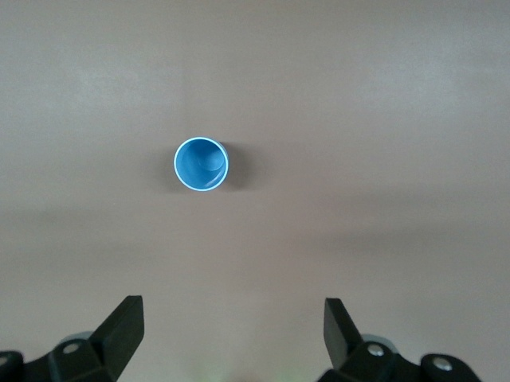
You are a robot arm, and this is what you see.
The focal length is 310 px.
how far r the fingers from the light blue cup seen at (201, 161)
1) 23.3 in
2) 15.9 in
2

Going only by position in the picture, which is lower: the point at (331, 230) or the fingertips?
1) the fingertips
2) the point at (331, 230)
1

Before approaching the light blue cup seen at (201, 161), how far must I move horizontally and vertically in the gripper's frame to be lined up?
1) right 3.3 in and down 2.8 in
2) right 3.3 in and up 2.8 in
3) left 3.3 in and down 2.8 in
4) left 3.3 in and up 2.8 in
4

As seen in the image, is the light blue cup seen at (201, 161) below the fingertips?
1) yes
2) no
2

